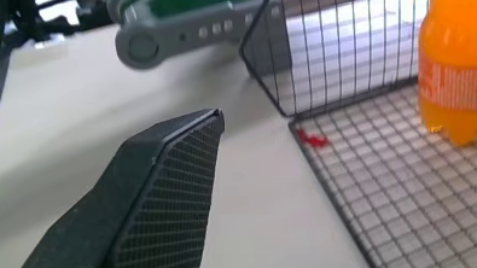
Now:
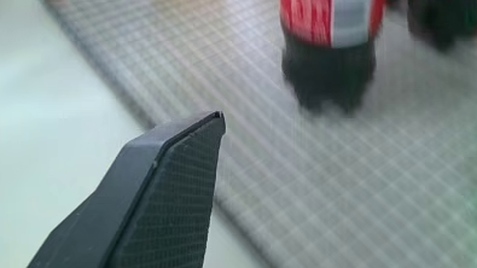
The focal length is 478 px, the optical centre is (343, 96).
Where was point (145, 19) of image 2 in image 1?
[418, 186]
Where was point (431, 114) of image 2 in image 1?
out of view
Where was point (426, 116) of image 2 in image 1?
out of view
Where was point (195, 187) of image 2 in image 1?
on the gripper
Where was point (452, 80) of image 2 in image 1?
out of view
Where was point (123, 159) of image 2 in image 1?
on the gripper
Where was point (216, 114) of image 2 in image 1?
on the gripper
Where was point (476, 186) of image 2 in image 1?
out of view
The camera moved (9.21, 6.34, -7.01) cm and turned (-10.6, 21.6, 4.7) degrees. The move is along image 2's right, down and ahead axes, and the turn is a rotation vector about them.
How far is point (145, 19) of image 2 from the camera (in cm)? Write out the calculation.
Match in image 1: (418, 186)
Lens distortion: small
With the camera's turn undone = (418, 186) rotated by (10.6, -21.6, -4.7) degrees = (239, 97)
Shift in x = 239 - 145 = 94 px
Pixels from centre = 239 - 343 = -104 px
Depth = (focal length · move right - pixels from centre · move ahead) / shift = (478 · 9.21 - (-104) · (-7.01)) / 94 = (4402.38 - 729.04) / 94 = 3673.34 / 94 = 39.1 cm
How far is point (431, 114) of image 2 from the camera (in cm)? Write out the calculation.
Match in image 1: out of view, so can't triangulate
Depth by eye ≈ 33.0 cm
